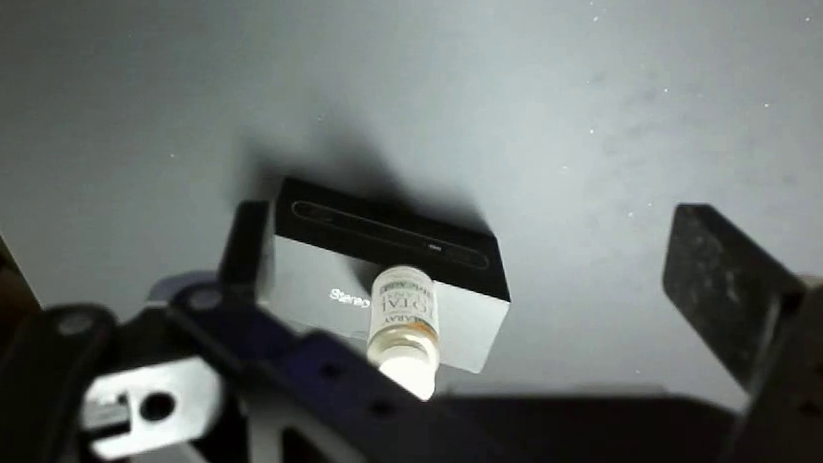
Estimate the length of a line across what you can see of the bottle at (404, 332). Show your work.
Real size ≈ 4.9 cm
Edges: (369, 329), (440, 335)
Apparent size = √((440 − 369)² + (335 − 329)²) = 71 px
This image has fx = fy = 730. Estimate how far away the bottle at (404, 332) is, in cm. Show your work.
Distance = focal length × real size / apparent size = 730 × 4.9 / 71 = 50.4 cm
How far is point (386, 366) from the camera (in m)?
0.473
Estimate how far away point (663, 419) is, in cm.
9.2
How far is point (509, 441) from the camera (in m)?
0.083
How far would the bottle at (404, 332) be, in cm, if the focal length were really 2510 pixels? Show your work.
Distance = focal length × real size / apparent size = 2510 × 4.9 / 71 = 173.2 cm
